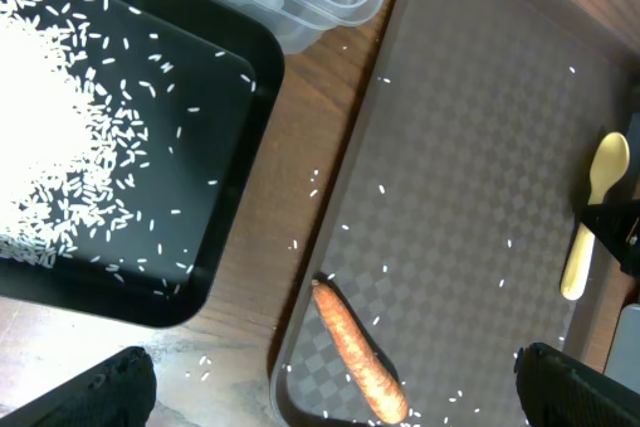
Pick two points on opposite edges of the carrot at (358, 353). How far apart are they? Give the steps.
Actual span ≈ 12.6 cm
Endpoints: (316, 281), (399, 421)
Span in the image = √((399 - 316)² + (421 - 281)²) = 163 px
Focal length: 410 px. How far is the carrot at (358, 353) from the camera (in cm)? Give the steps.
Distance = focal length × actual span / span in the image = 410 × 12.6 / 163 = 31.7 cm
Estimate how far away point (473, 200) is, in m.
0.347
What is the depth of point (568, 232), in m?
0.390
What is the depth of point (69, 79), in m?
0.238
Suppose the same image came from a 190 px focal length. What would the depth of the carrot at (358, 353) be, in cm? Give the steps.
Distance = focal length × actual span / span in the image = 190 × 12.6 / 163 = 14.7 cm
